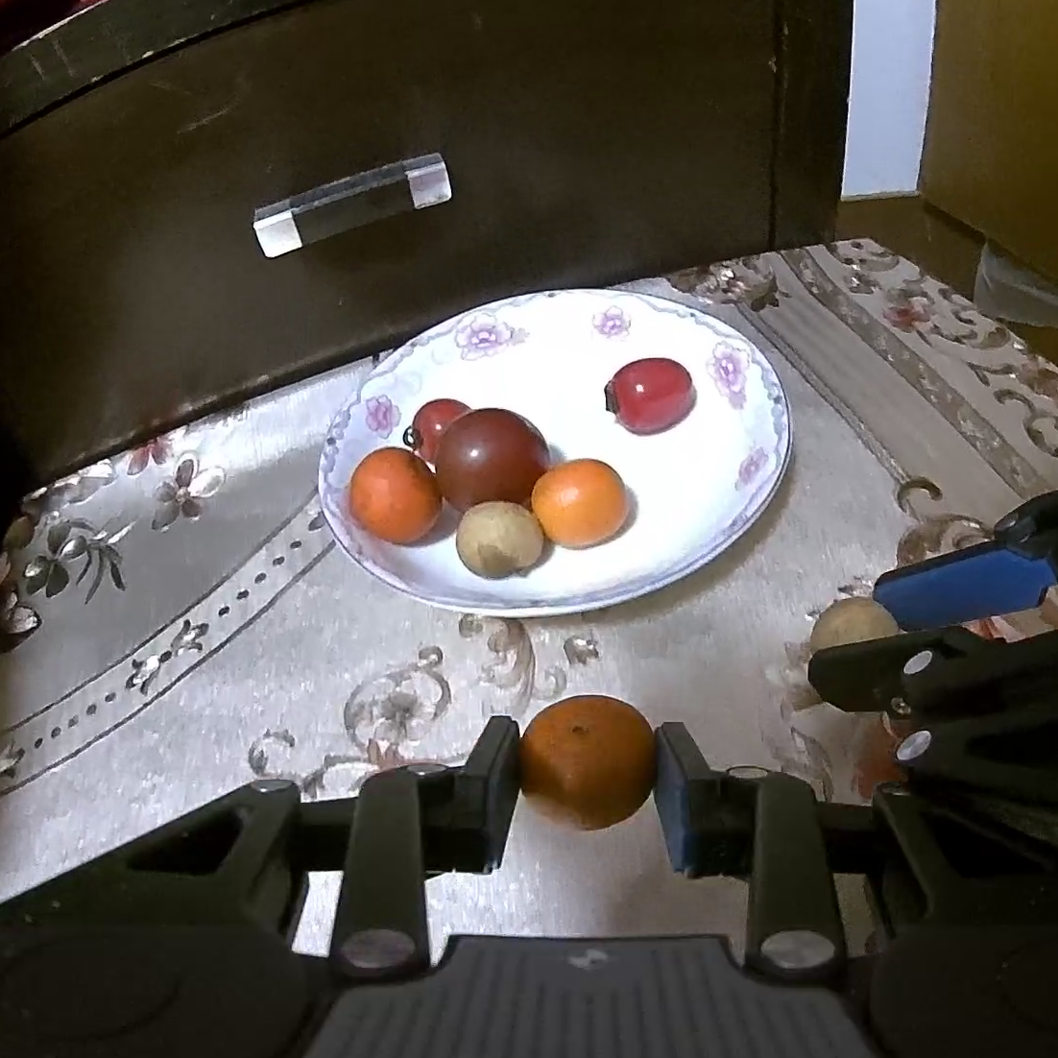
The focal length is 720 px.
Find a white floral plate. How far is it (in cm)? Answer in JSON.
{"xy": [540, 356], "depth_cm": 31.9}
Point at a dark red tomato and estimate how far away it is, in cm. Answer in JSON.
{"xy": [652, 396], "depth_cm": 27.5}
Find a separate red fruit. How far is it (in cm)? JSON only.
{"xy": [492, 456], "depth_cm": 24.4}
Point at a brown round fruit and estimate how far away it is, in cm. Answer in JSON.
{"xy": [588, 755], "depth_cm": 13.4}
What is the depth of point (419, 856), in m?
0.078
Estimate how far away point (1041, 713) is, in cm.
9.1
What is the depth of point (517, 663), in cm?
23.8
